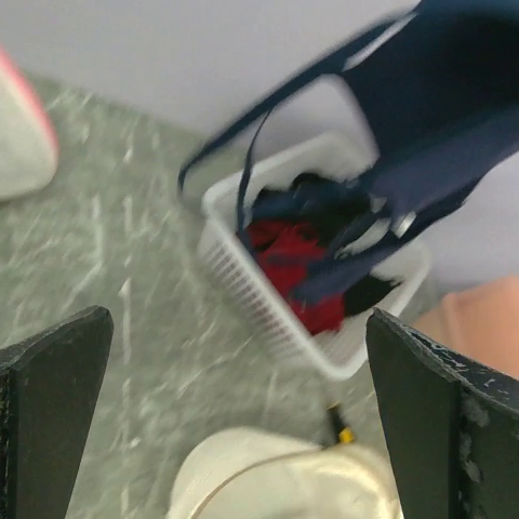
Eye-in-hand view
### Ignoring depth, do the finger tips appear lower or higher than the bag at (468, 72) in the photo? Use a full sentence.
The finger tips are lower in the photo.

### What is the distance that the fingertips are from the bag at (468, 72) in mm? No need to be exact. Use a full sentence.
From the fingertips, the distance to the bag at (468, 72) comes to 285 millimetres.

